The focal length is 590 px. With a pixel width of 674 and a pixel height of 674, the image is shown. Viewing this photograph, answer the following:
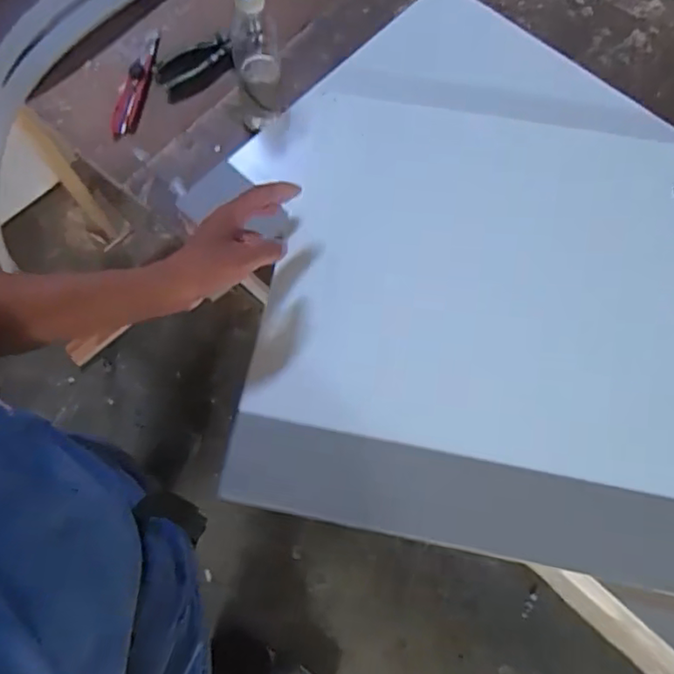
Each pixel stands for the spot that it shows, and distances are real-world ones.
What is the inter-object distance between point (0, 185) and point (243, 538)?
3.544 ft

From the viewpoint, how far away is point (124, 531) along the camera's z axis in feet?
1.412

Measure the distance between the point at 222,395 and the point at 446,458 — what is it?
97.1 cm

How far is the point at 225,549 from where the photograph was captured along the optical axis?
1.332 meters

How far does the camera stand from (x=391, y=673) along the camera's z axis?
1.247 meters

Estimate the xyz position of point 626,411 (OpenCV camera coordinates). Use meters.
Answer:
(0.336, 0.087, 0.698)

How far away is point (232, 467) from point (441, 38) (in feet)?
1.903

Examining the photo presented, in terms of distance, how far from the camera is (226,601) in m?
1.279

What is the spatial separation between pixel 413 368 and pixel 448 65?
0.383 m

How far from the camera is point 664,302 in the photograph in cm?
66.5

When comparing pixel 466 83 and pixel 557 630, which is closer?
pixel 466 83

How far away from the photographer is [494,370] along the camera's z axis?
75.9cm

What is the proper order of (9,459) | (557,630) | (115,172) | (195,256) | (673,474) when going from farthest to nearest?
1. (557,630)
2. (115,172)
3. (673,474)
4. (195,256)
5. (9,459)

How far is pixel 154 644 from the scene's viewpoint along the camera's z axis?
42.5cm

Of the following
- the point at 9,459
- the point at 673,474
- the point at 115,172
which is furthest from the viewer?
the point at 115,172

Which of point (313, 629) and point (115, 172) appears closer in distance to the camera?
point (115, 172)

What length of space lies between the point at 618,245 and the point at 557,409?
206mm

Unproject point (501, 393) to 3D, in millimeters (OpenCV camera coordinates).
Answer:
(208, 71, 754)

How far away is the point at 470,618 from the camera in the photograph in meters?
1.242

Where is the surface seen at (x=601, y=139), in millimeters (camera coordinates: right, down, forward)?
(300, -225, 678)

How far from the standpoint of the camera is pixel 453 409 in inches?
30.25

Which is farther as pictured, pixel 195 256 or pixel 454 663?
pixel 454 663

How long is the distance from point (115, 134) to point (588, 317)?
647mm
